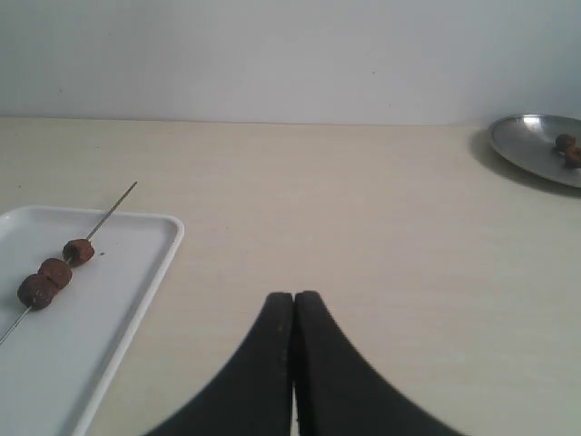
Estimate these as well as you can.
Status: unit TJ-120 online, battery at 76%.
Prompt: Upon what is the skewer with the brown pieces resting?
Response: The skewer is resting on the tray at the left side of the table.

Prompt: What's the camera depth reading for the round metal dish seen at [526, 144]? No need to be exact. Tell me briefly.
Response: Maybe 24 inches.

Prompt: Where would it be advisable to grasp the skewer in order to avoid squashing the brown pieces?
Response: By the bare end of the stick.

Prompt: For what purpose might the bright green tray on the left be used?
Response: The tray is white, not green.

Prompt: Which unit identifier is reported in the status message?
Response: The reported unit identifier is TJ-120.

